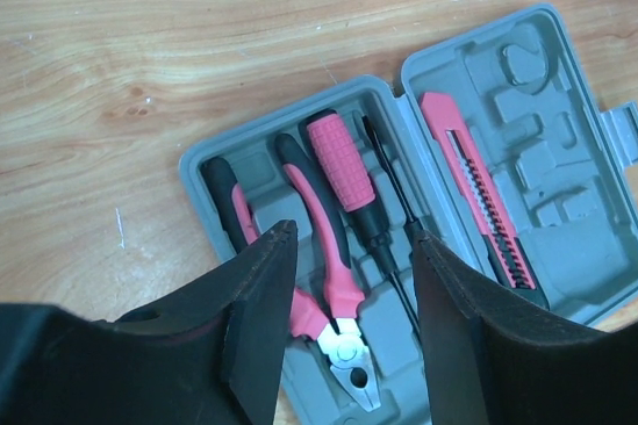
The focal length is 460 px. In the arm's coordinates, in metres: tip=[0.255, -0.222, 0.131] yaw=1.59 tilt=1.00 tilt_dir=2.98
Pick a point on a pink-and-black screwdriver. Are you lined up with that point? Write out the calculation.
Pink-and-black screwdriver: at (346, 171)
Where the gripper would land if lowered straight down: (304, 232)
Gap right in the image ~ 0.022 m
Gap up in the image ~ 0.034 m
Image right, in the arm's axes = (cos(yaw), sin(yaw)) = (cos(1.59), sin(1.59)) = (-0.019, 1.000)
Image up, in the arm's axes = (-sin(yaw), cos(yaw)) = (-1.000, -0.019)
Move = gap right * image right + gap up * image up = 0.022 * (-0.019, 1.000) + 0.034 * (-1.000, -0.019) = (-0.034, 0.021) m
New position = tip + move = (0.255, -0.222) + (-0.034, 0.021) = (0.221, -0.201) m
Length of the move = sqrt((-0.034)**2 + 0.021**2) = 0.040 m
Lined up (within 0.02 m)? 0.040 >= 0.02, so no
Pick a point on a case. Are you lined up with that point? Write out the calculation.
Case: at (557, 188)
Where the gripper would land if lowered straight down: (304, 232)
Gap right in the image ~ 0.169 m
Gap up in the image ~ 0.031 m
Image right, in the arm's axes = (cos(yaw), sin(yaw)) = (cos(1.59), sin(1.59)) = (-0.019, 1.000)
Image up, in the arm's axes = (-sin(yaw), cos(yaw)) = (-1.000, -0.019)
Move = gap right * image right + gap up * image up = 0.169 * (-0.019, 1.000) + 0.031 * (-1.000, -0.019) = (-0.034, 0.168) m
New position = tip + move = (0.255, -0.222) + (-0.034, 0.168) = (0.221, -0.054) m
Length of the move = sqrt((-0.034)**2 + 0.168**2) = 0.171 m
Lined up (within 0.02 m)? 0.171 >= 0.02, so no
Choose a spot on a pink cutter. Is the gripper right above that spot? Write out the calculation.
Pink cutter: at (478, 204)
Where the gripper would land if lowered straight down: (304, 232)
Gap right in the image ~ 0.105 m
Gap up in the image ~ 0.018 m
Image right, in the arm's axes = (cos(yaw), sin(yaw)) = (cos(1.59), sin(1.59)) = (-0.019, 1.000)
Image up, in the arm's axes = (-sin(yaw), cos(yaw)) = (-1.000, -0.019)
Move = gap right * image right + gap up * image up = 0.105 * (-0.019, 1.000) + 0.018 * (-1.000, -0.019) = (-0.020, 0.105) m
New position = tip + move = (0.255, -0.222) + (-0.020, 0.105) = (0.235, -0.117) m
Length of the move = sqrt((-0.020)**2 + 0.105**2) = 0.107 m
Lined up (within 0.02 m)? 0.107 >= 0.02, so no
